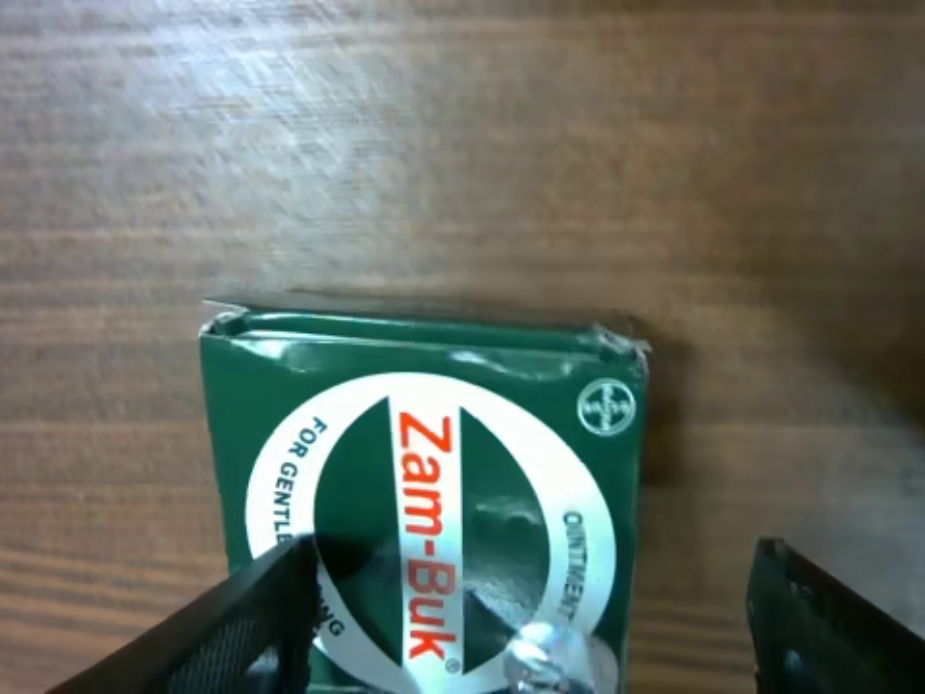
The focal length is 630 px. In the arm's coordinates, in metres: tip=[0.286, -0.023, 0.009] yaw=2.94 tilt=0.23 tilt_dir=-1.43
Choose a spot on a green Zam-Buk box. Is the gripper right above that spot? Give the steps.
Green Zam-Buk box: at (426, 480)
Spot straight below the gripper: (532, 568)
Error right in the image ~ -0.015 m
Error up in the image ~ 0.014 m
Image right, in the arm's axes = (cos(yaw), sin(yaw)) = (cos(2.94), sin(2.94)) = (-0.980, 0.200)
Image up, in the arm's axes = (-sin(yaw), cos(yaw)) = (-0.200, -0.980)
Move = error right * image right + error up * image up = -0.015 * (-0.980, 0.200) + 0.014 * (-0.200, -0.980) = (0.012, -0.017) m
Goal = tip + move = (0.286, -0.023) + (0.012, -0.017) = (0.298, -0.040) m
Distance to move = sqrt(0.012**2 + (-0.017)**2) = 0.021 m
Lined up (within 0.02 m)? 0.021 >= 0.02, so no
